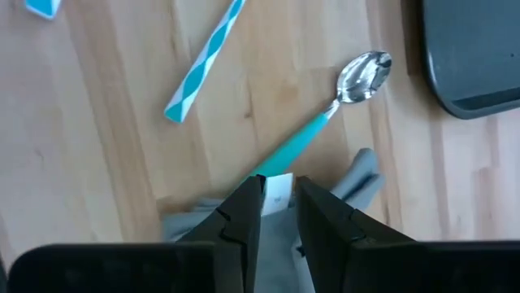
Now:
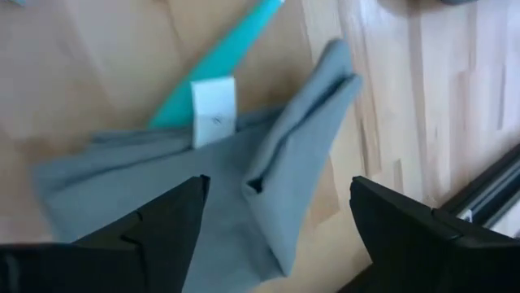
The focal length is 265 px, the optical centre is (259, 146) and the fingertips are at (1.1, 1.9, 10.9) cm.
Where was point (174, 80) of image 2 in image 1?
[251, 167]
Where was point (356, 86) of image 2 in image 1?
[379, 183]
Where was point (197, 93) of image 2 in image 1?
[269, 183]
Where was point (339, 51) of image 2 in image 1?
[368, 158]
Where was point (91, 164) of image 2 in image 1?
[196, 219]
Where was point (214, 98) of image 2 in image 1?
[278, 186]
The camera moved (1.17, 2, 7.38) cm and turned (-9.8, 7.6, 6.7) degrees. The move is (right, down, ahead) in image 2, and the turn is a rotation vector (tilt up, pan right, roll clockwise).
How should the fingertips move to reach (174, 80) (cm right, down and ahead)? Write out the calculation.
Same point in image 1: (251, 167)
Lens distortion: small
Without the rotation = (251, 167) rotated by (9.8, -7.6, -6.7) degrees = (215, 124)
Parallax in y = 124 - 80 = 44 px
Pixels from centre = 124 - 146 = -22 px
Depth = (focal length * move down - pixels from centre * move ahead) / parallax = (265 * 2 - (-22) * 7.38) / 44 = (530 - (-162.36)) / 44 = 692.36 / 44 = 15.7 cm
Right of the camera = (x - centre x) * depth / focal length = (174 - 259) * 15.7 / 265 = -5.0 cm
Down from the camera = (y - centre y) * depth / focal length = (80 - 146) * 15.7 / 265 = -3.9 cm
Offset = (right, down, depth) - fingertips = (-5.0, -3.9, 15.7) - (1.1, 1.9, 10.9) = (-6.1, -5.8, 4.8) cm
Between the fingers? no
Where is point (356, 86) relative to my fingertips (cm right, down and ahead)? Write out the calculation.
Same point in image 1: (379, 183)
Lens distortion: small
Without the rotation = (379, 183) rotated by (9.8, -7.6, -6.7) degrees = (339, 125)
Parallax in y = 125 - 86 = 39 px
Pixels from centre = 125 - 146 = -21 px
Depth = (focal length * move down - pixels from centre * move ahead) / parallax = (265 * 2 - (-21) * 7.38) / 39 = (530 - (-154.98)) / 39 = 684.98 / 39 = 17.6 cm
Right of the camera = (x - centre x) * depth / focal length = (356 - 259) * 17.6 / 265 = 6.4 cm
Down from the camera = (y - centre y) * depth / focal length = (86 - 146) * 17.6 / 265 = -4.0 cm
Offset = (right, down, depth) - fingertips = (6.4, -4.0, 17.6) - (1.1, 1.9, 10.9) = (5.3, -5.9, 6.7) cm
Between the fingers? no
